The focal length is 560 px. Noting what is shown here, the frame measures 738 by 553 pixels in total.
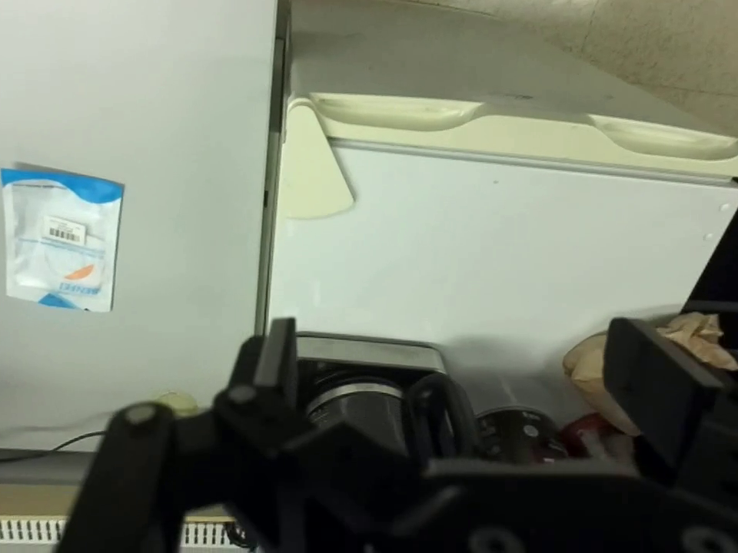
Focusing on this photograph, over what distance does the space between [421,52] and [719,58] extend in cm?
104.2

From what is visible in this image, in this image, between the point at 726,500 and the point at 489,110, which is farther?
the point at 489,110

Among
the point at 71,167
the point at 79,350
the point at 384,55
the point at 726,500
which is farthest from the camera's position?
the point at 79,350

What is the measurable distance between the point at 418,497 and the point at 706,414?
2.88 inches

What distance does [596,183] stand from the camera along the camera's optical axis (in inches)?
22.95

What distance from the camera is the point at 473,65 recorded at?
0.74 m

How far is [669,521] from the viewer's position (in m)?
0.08

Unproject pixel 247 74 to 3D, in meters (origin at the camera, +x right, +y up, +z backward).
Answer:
(-0.136, 0.225, -0.624)

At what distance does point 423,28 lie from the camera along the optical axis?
1032 mm

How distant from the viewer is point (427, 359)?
0.64m

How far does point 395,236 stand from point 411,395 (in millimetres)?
173

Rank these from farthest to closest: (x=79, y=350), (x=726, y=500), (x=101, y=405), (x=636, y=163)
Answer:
(x=101, y=405)
(x=79, y=350)
(x=636, y=163)
(x=726, y=500)

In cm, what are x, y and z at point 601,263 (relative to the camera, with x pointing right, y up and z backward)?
(25.6, 1.5, -63.3)

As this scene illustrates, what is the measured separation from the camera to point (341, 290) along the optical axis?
0.62 metres

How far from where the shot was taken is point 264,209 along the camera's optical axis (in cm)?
71.1

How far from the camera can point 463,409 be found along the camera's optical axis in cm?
56.3

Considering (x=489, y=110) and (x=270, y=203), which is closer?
(x=489, y=110)

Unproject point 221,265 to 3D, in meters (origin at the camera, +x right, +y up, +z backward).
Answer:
(-0.197, 0.015, -0.747)

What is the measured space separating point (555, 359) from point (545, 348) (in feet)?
0.07

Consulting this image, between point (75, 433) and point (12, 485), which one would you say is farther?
point (75, 433)

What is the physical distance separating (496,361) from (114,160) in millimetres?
519

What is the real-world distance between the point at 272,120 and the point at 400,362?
1.047ft

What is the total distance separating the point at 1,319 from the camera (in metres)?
0.76
